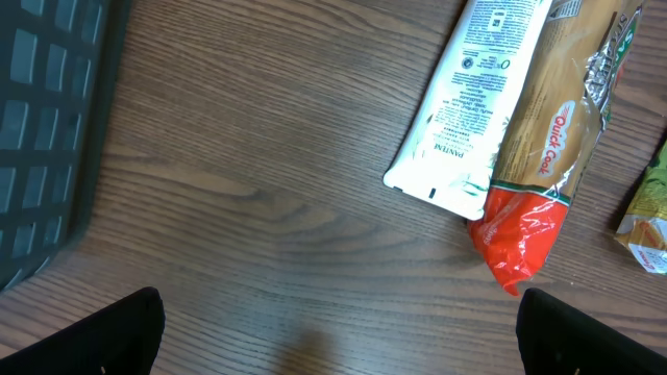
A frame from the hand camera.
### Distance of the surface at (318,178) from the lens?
10.7 inches

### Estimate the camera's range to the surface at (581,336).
2.7 inches

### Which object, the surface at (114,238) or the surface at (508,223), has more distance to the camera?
The surface at (114,238)

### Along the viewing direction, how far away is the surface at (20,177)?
7.7 inches

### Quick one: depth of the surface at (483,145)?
9.1 inches

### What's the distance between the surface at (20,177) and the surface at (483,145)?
11.4 inches

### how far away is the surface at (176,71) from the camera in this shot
10.6 inches

